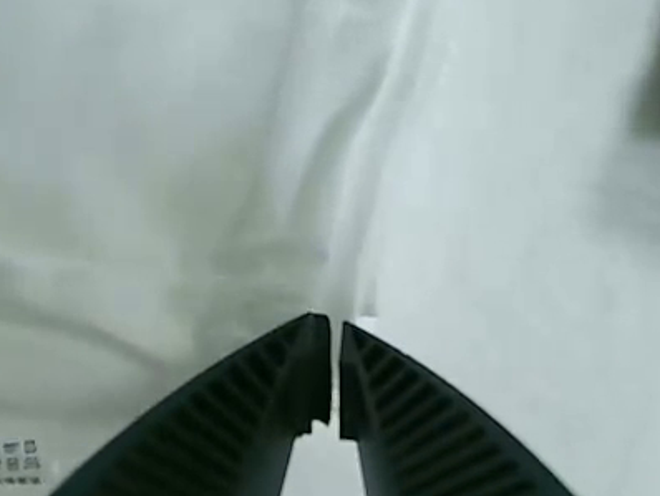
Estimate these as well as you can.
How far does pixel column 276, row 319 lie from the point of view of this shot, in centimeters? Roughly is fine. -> 15
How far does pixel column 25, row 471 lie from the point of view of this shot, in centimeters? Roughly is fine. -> 14
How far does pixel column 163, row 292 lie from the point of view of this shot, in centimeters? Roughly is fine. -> 15
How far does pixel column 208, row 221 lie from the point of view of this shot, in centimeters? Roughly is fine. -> 15
